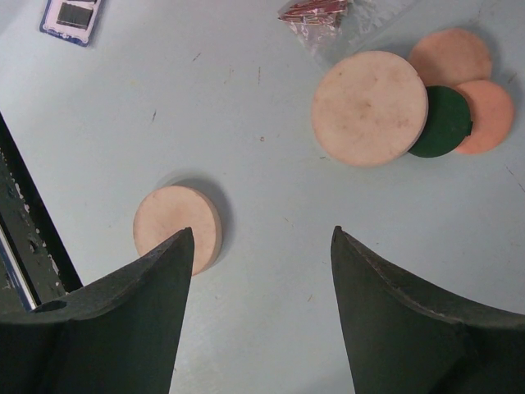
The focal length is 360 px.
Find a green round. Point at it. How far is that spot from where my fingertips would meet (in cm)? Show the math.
Where the fingertips would meet: pixel (260, 237), depth: about 14.9 cm
Green round: pixel (449, 121), depth: about 25.2 cm
Forward = object depth - fingertip depth = 25.2 - 14.9 = 10.3 cm
Right of the fingertips: about 13.4 cm
Down from the fingertips: about -7.1 cm
Distance = sqrt(forward^2 + right^2 + down^2) = sqrt(10.3^2 + 13.4^2 + (-7.1)^2) = 18.3 cm
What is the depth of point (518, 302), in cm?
25.6
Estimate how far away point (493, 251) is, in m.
0.261
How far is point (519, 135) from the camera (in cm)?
25.7
